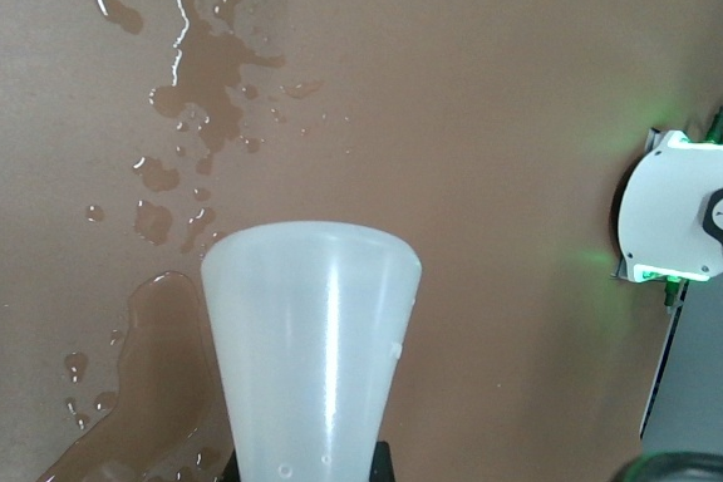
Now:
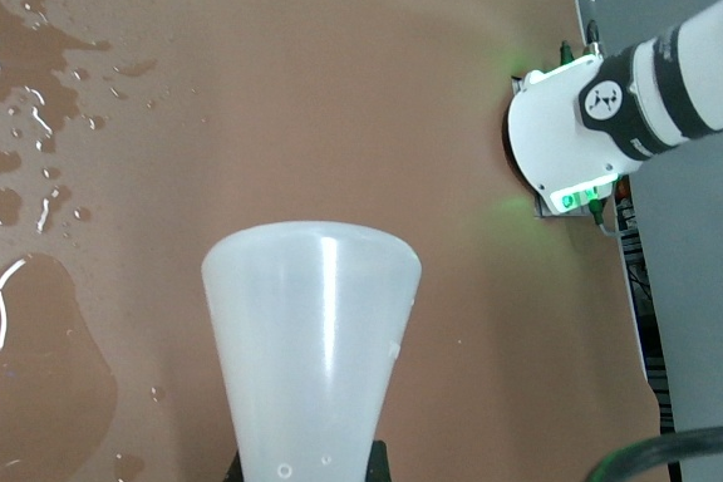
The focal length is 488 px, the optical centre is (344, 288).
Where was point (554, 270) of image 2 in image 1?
[605, 330]
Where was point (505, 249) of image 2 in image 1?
[571, 306]
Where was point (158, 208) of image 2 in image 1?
hidden
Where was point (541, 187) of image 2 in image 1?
[629, 255]
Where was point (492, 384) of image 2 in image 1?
[511, 424]
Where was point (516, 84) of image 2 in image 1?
[652, 137]
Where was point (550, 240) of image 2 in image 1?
[614, 301]
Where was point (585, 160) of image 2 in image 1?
[685, 253]
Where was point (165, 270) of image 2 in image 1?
hidden
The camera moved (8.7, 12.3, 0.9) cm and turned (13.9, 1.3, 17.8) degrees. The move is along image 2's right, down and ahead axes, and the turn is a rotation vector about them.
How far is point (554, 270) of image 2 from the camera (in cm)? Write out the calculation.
In image 1: (605, 330)
Lens distortion: small
Without the rotation = (605, 330) rotated by (-13.9, -1.3, -17.8) degrees = (618, 367)
Disparity in y = 367 − 270 = 97 px
Pixels from centre = 367 − 288 = 79 px
Depth = (focal length × move down − pixels from centre × move ahead) ÷ disparity = (488 × 12.3 − 79 × 0.9) ÷ 97 = (6002.4 − 71.1) ÷ 97 = 5931.3 ÷ 97 = 61.1 cm
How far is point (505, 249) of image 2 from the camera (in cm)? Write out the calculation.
In image 1: (571, 306)
Lens distortion: small
Without the rotation = (571, 306) rotated by (-13.9, -1.3, -17.8) degrees = (575, 354)
Disparity in y = 354 − 249 = 105 px
Pixels from centre = 354 − 288 = 66 px
Depth = (focal length × move down − pixels from centre × move ahead) ÷ disparity = (488 × 12.3 − 66 × 0.9) ÷ 105 = (6002.4 − 59.4) ÷ 105 = 5943 ÷ 105 = 56.6 cm
